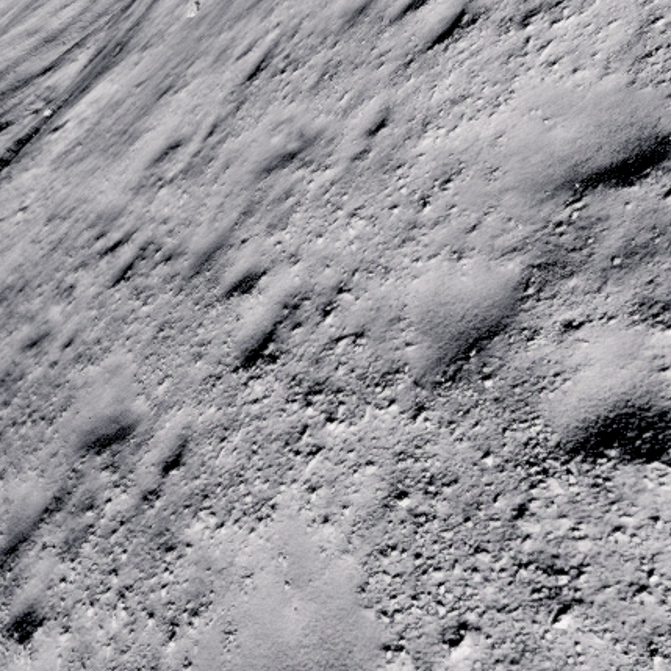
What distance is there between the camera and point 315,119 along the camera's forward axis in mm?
6435

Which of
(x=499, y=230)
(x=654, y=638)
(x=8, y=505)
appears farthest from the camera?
(x=8, y=505)

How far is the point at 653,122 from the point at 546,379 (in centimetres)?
205

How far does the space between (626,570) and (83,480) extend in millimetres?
5470

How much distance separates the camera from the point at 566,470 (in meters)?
2.90

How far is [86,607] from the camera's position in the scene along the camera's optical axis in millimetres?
4800

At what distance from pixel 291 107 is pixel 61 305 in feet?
17.9

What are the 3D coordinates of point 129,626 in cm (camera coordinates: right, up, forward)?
(-176, -247, 437)

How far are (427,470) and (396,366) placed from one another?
851mm

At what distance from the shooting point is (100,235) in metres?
9.52

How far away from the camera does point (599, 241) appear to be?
11.1ft

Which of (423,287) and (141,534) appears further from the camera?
(141,534)

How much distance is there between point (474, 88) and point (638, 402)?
3433 mm

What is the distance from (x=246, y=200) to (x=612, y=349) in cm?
496

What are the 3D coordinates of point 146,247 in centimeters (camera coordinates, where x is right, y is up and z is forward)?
(-305, 142, 794)

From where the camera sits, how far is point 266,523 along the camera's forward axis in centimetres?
399

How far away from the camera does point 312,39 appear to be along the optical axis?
754 centimetres

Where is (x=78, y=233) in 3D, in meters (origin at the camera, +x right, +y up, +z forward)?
(-5.42, 2.17, 10.39)

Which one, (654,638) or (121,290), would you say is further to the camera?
(121,290)

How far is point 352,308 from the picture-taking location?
4.49m

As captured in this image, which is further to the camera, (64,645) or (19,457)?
(19,457)

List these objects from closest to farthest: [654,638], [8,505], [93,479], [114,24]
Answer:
[654,638], [93,479], [8,505], [114,24]

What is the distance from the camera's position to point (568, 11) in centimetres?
449
